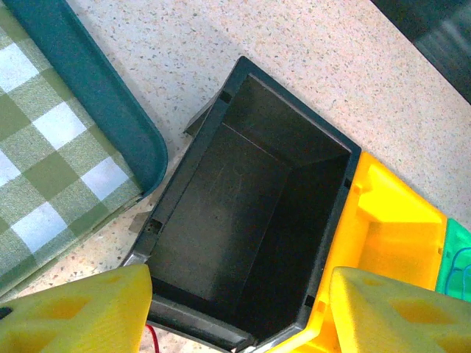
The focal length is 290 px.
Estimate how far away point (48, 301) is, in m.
0.068
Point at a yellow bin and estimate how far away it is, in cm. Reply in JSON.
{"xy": [390, 233], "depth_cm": 29.4}
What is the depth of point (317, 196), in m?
0.228
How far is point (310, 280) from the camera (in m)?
0.188
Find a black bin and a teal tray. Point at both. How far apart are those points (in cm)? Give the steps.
Black bin: at (234, 240), depth ≈ 24.9 cm
Teal tray: at (49, 21), depth ≈ 20.8 cm
Difference in the image plane ≈ 21.7 cm
Depth difference = 24.9 - 20.8 = 4.1 cm
Total distance = √(difference in the image plane² + depth difference²) = √(21.7² + 4.1²) = 22.1 cm
